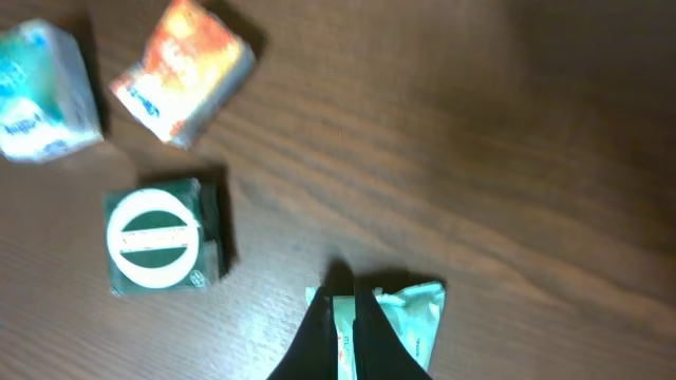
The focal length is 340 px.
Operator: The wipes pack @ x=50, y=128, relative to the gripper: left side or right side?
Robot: left
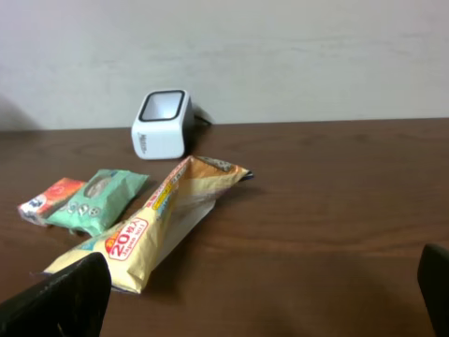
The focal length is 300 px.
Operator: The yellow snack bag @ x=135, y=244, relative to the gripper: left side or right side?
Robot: left
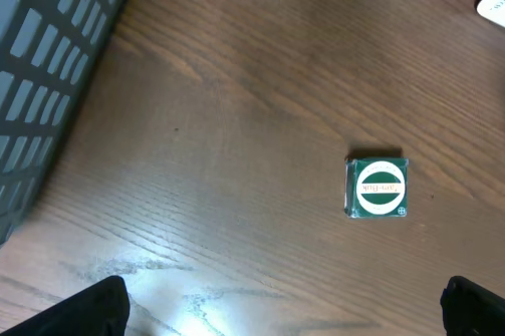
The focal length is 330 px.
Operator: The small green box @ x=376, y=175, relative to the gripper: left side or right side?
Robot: right
